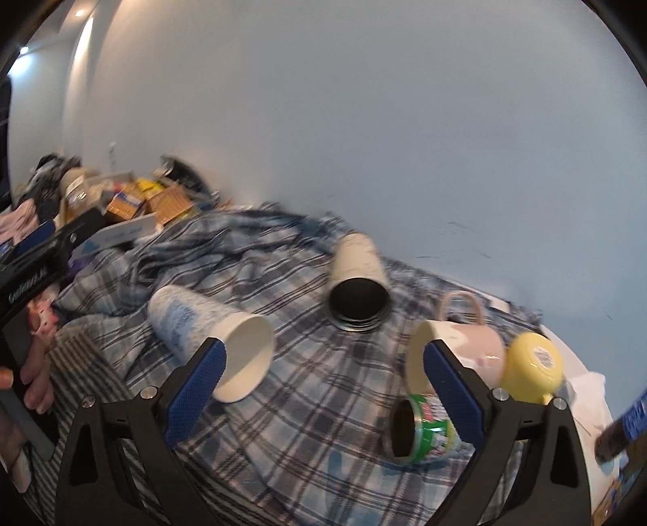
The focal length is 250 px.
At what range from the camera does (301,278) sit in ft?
1.291

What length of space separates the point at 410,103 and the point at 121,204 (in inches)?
21.04

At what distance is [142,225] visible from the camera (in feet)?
1.136

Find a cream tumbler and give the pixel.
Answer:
[357,279]

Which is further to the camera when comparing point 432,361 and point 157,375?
point 157,375

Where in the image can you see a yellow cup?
(533, 368)

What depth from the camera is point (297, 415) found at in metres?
0.208

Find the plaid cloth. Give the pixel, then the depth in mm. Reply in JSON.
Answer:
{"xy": [307, 405], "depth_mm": 219}

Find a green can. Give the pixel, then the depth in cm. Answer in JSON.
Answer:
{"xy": [424, 429], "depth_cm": 14.4}

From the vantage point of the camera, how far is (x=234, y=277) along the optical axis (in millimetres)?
374

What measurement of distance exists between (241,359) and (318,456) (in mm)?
120

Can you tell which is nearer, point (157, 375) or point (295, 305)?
point (157, 375)

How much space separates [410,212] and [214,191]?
51.5 centimetres

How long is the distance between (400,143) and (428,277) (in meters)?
0.256

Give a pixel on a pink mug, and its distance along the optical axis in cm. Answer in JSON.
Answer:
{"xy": [464, 348], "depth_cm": 19.7}

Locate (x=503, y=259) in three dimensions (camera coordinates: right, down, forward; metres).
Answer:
(0.351, -0.023, 0.389)

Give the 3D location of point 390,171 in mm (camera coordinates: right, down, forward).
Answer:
(125, -183, 421)

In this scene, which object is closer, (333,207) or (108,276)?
(108,276)

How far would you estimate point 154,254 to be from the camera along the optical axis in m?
0.302

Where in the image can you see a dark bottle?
[622, 429]

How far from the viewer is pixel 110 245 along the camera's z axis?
0.307 metres

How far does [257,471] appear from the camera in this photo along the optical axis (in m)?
0.145

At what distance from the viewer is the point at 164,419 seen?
55mm
